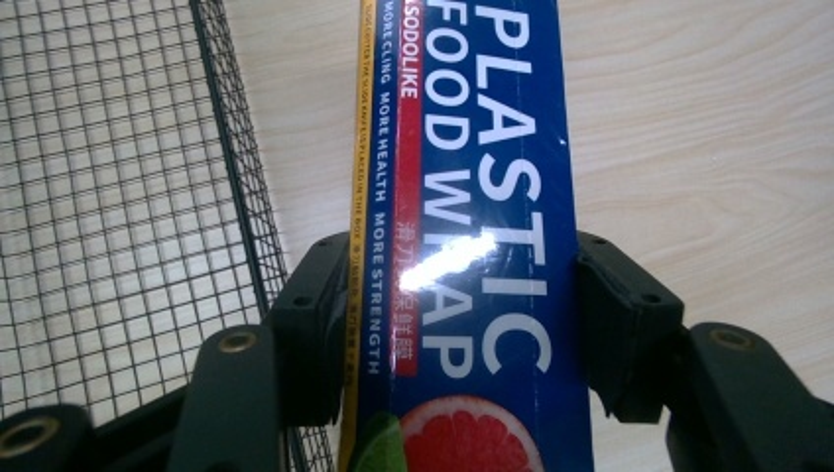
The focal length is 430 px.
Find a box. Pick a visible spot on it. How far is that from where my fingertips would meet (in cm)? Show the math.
Where the fingertips would meet: pixel (453, 264), depth ≈ 11.4 cm
Box: pixel (467, 390), depth ≈ 7.6 cm
Forward = object depth - fingertip depth = 7.6 - 11.4 = -3.8 cm
Right of the fingertips ≈ -0.1 cm
Down from the fingertips ≈ 2.0 cm
Distance = √(forward² + right² + down²) = √((-3.8)² + (-0.1)² + 2.0²) = 4.3 cm
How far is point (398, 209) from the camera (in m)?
0.084
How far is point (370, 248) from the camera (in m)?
0.084
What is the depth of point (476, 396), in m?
0.076
